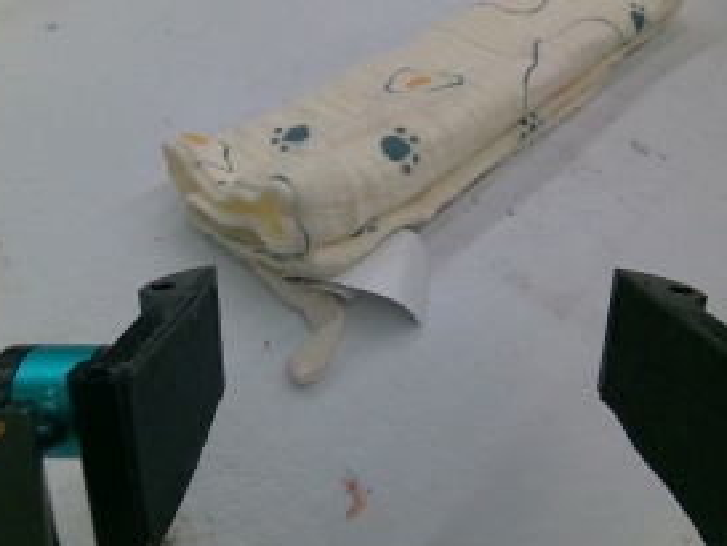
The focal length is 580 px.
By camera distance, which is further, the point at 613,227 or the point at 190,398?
the point at 613,227

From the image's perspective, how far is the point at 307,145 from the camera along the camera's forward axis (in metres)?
0.196

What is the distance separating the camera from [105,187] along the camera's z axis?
0.724 feet

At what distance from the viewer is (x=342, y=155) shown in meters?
0.183

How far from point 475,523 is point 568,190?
0.447ft

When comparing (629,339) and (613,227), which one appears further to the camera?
(613,227)

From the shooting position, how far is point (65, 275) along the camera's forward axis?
195mm

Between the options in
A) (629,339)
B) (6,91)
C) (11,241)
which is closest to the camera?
(629,339)

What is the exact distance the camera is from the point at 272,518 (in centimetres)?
15.0

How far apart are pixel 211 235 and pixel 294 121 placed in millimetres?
56

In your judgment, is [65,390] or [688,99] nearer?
[65,390]

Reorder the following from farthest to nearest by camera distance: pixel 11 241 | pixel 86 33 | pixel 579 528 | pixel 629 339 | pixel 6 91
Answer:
pixel 86 33 > pixel 6 91 > pixel 11 241 > pixel 579 528 > pixel 629 339

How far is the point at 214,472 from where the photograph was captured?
0.515ft

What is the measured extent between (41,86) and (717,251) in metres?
0.289

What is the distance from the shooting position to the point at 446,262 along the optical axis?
0.206 meters

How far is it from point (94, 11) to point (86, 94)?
0.071 m

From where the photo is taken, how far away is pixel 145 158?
23.1 centimetres

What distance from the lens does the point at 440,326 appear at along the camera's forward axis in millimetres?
189

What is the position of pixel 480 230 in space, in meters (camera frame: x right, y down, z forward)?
(0.043, -0.016, 0.216)

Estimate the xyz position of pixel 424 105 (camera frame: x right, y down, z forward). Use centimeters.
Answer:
(2.2, -6.0, 20.8)

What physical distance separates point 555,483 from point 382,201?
0.320ft

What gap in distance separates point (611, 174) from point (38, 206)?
22.4 cm

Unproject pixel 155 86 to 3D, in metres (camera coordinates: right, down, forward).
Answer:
(-0.094, -0.084, 0.260)
